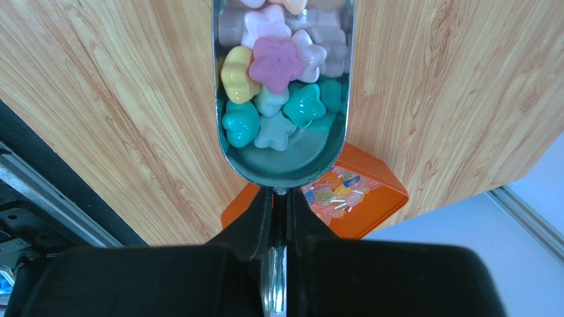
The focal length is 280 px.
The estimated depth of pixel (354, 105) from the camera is 304 mm.
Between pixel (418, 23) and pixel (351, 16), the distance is 196 mm.
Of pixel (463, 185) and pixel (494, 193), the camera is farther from pixel (494, 193).
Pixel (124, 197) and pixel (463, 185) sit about 566 mm from each other.
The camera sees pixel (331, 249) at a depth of 33 mm.
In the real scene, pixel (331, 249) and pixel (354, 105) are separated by 289 mm, point to point.
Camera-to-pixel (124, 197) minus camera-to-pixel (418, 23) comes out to 40 mm.
